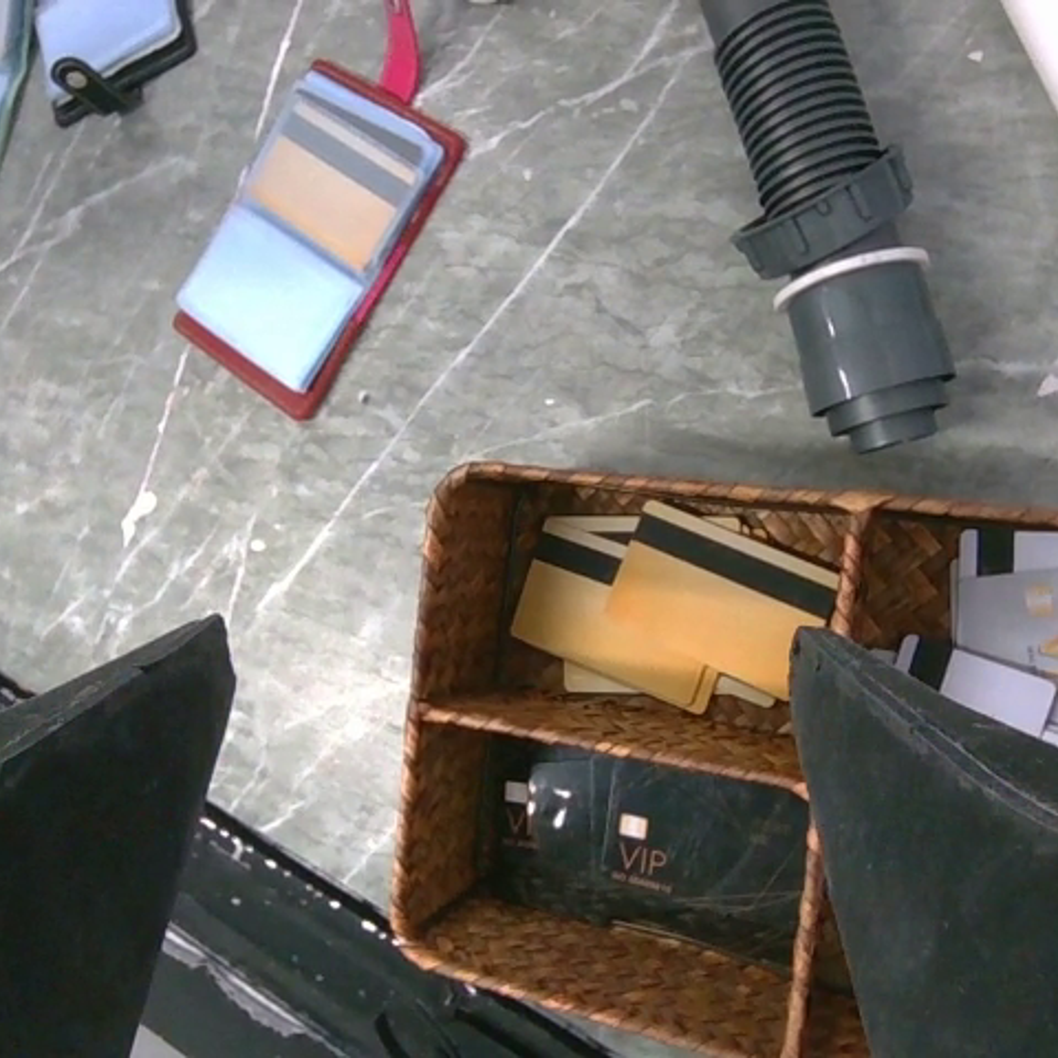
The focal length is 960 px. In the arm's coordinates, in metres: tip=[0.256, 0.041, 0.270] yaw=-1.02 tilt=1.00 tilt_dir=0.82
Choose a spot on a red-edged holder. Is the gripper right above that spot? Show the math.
Red-edged holder: at (294, 402)
Where the gripper would land: (780, 614)
Offset right in the image ≈ -0.234 m
Offset up in the image ≈ 0.105 m
Image right, in the arm's axes = (cos(yaw), sin(yaw)) = (cos(-1.02), sin(-1.02)) = (0.523, -0.852)
Image up, in the arm's axes = (-sin(yaw), cos(yaw)) = (0.852, 0.523)
Move = offset right × image right + offset up × image up = -0.234 × (0.523, -0.852) + 0.105 × (0.852, 0.523) = (-0.033, 0.254) m
Goal = tip + move = (0.256, 0.041) + (-0.033, 0.254) = (0.223, 0.295) m
Distance to move = √((-0.033)² + 0.254²) = 0.256 m
Lined up (within 0.02 m)? 0.256 ≥ 0.02, so no
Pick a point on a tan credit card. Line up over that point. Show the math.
Tan credit card: at (708, 594)
Where the gripper would land: (780, 614)
Offset right in the image ≈ -0.027 m
Offset up in the image ≈ 0.008 m
Image right, in the arm's axes = (cos(yaw), sin(yaw)) = (cos(-1.02), sin(-1.02)) = (0.523, -0.852)
Image up, in the arm's axes = (-sin(yaw), cos(yaw)) = (0.852, 0.523)
Move = offset right × image right + offset up × image up = -0.027 × (0.523, -0.852) + 0.008 × (0.852, 0.523) = (-0.007, 0.027) m
Goal = tip + move = (0.256, 0.041) + (-0.007, 0.027) = (0.249, 0.068) m
Distance to move = √((-0.007)² + 0.027²) = 0.028 m
Lined up already (within 0.02 m)? 0.028 ≥ 0.02, so no
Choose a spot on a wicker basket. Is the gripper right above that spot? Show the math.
Wicker basket: at (657, 986)
Where the gripper would land: (780, 614)
Offset right in the image ≈ -0.040 m
Offset up in the image ≈ -0.138 m
Image right, in the arm's axes = (cos(yaw), sin(yaw)) = (cos(-1.02), sin(-1.02)) = (0.523, -0.852)
Image up, in the arm's axes = (-sin(yaw), cos(yaw)) = (0.852, 0.523)
Move = offset right × image right + offset up × image up = -0.040 × (0.523, -0.852) + (-0.138) × (0.852, 0.523) = (-0.138, -0.038) m
Goal = tip + move = (0.256, 0.041) + (-0.138, -0.038) = (0.118, 0.003) m
Distance to move = √((-0.138)² + (-0.038)²) = 0.143 m
Lined up (within 0.02 m)? 0.143 ≥ 0.02, so no
